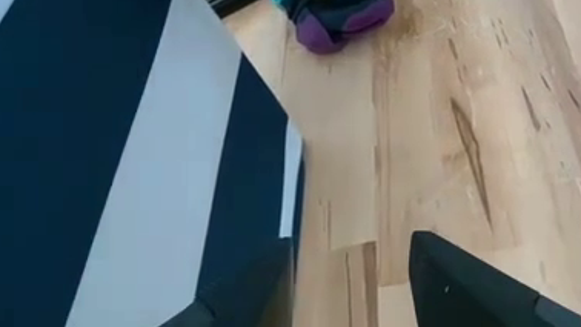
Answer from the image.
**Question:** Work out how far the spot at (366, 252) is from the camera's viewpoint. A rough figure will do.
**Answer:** 12 inches from the camera.

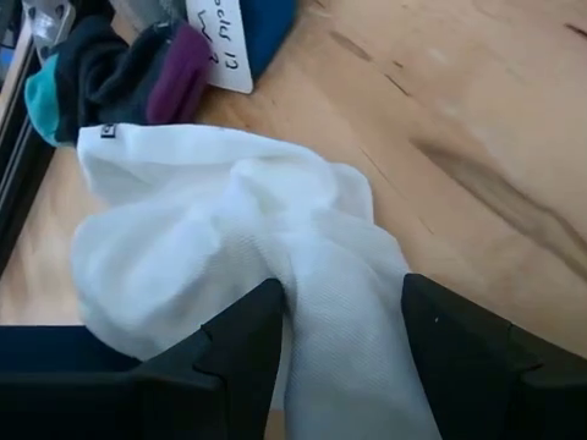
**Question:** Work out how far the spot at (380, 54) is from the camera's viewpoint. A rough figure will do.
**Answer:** 5 inches from the camera.

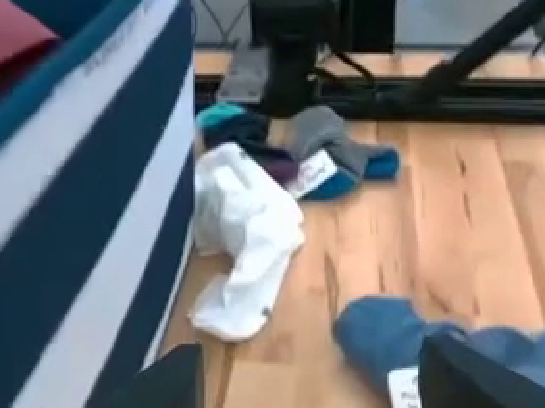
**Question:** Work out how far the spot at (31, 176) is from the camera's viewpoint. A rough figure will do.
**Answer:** 8 inches from the camera.

